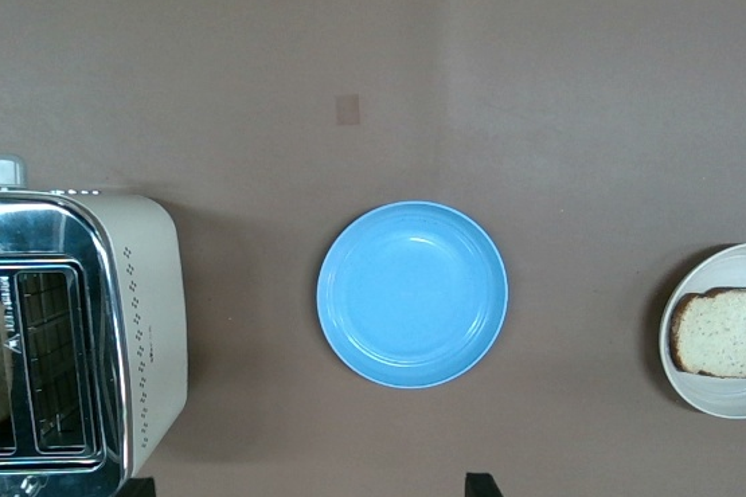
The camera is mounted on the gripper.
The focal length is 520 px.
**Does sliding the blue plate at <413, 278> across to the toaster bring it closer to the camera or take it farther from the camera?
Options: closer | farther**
closer

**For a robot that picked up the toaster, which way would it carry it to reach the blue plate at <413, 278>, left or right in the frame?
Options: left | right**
right

